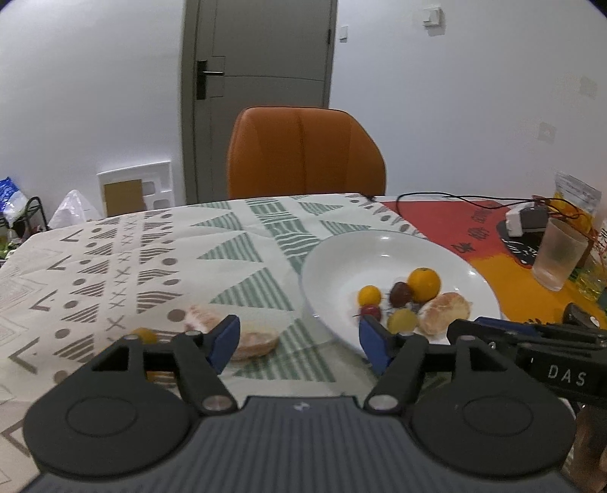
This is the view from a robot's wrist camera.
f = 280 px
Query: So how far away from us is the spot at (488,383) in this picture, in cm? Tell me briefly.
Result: Approximately 5.8 cm.
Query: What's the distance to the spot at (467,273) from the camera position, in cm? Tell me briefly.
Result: It's 28.4 cm away.
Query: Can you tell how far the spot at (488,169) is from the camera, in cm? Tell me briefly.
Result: I'd say 72.8 cm.
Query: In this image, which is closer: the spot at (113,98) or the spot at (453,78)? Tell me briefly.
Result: That's the spot at (453,78).
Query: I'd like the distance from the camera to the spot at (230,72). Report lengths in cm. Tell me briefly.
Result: Its depth is about 129.5 cm.
